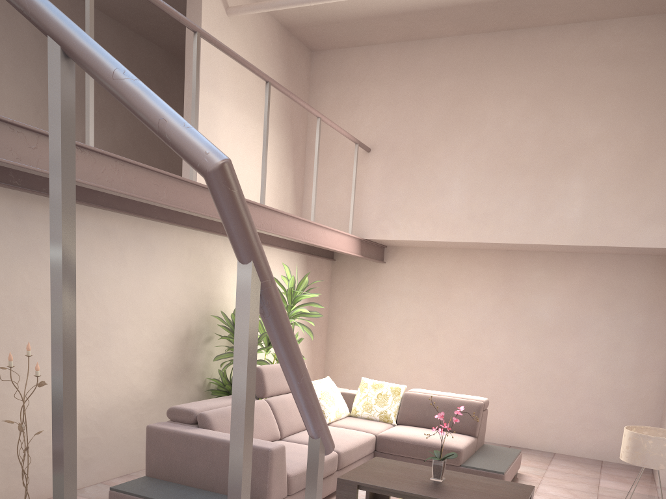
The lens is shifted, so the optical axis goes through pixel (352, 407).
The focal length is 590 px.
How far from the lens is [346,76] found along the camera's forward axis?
6.51 m

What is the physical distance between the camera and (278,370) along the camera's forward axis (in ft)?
16.3

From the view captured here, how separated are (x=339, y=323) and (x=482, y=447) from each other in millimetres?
2848

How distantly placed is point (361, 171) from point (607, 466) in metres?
4.19

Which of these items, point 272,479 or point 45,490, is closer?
point 272,479

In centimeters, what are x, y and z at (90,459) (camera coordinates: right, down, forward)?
(-197, 40, 443)

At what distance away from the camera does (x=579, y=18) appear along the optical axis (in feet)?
17.9

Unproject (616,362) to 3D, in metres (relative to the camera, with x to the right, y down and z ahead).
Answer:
(2.85, -0.48, 6.39)

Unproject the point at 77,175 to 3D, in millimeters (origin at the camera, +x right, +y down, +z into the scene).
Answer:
(-1481, -1248, 3172)

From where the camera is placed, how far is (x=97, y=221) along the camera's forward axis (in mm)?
4184

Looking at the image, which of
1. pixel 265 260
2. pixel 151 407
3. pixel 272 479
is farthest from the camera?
pixel 151 407

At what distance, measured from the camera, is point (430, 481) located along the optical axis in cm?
404

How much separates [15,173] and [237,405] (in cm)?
342

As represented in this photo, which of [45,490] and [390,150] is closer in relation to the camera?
[45,490]

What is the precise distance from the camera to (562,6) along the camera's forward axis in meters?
5.26

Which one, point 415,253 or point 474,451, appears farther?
point 415,253

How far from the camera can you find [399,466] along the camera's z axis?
172 inches

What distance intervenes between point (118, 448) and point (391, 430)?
2328 mm

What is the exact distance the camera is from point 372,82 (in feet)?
21.0

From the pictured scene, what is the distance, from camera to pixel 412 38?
612 cm

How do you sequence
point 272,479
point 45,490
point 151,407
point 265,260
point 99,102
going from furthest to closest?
point 99,102 → point 151,407 → point 45,490 → point 272,479 → point 265,260

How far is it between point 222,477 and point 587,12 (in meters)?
5.23

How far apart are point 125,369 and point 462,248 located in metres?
4.09
